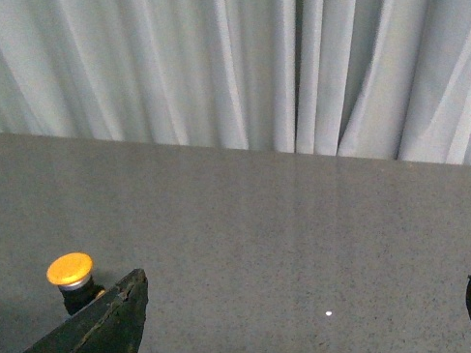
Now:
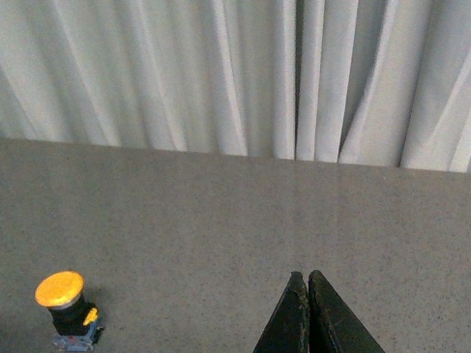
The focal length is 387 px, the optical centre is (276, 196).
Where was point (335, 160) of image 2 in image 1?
[334, 153]
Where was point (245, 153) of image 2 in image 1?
[246, 147]
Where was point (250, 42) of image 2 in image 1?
[251, 37]
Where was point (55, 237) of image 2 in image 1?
[62, 227]
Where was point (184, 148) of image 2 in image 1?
[186, 142]
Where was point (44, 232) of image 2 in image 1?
[51, 222]
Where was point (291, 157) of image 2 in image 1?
[291, 150]
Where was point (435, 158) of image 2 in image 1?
[432, 150]
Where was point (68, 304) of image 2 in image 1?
[78, 285]
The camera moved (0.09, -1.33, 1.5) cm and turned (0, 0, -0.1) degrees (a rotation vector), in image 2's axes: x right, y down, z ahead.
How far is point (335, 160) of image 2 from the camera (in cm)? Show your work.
In image 1: (334, 153)
Lens distortion: small
With the camera's turn undone = (334, 153) rotated by (0, 0, 0.1) degrees = (334, 153)
Parallax in y = 153 − 160 = -7 px, too small to triangulate
Estimated depth ≈ 66.3 cm
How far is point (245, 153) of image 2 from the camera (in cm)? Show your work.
In image 1: (246, 147)
Lens distortion: small
With the camera's turn undone = (246, 147) rotated by (0, 0, 0.1) degrees = (246, 147)
Parallax in y = 147 − 153 = -6 px, too small to triangulate
Estimated depth ≈ 70.7 cm
